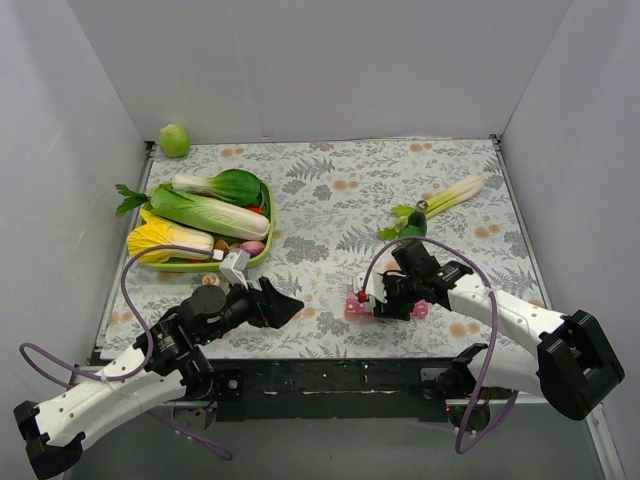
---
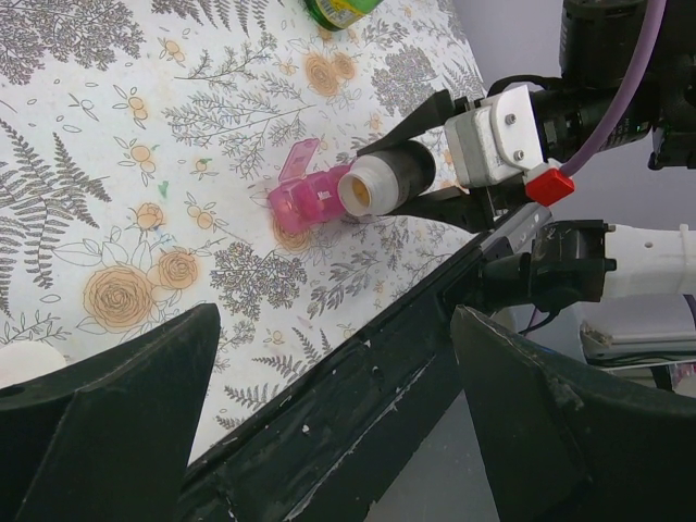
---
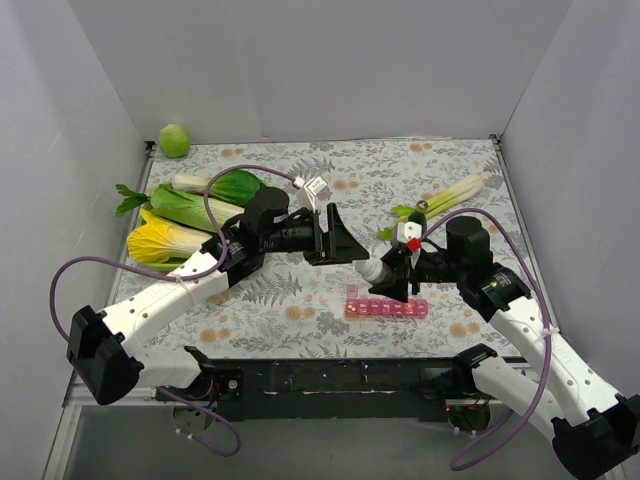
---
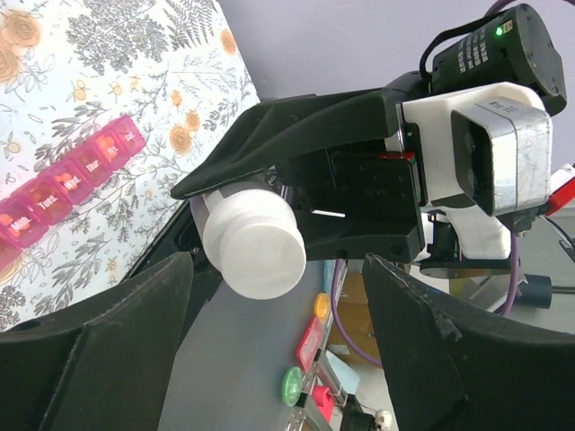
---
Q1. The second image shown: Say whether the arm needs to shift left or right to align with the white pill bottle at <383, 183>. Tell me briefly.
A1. Right.

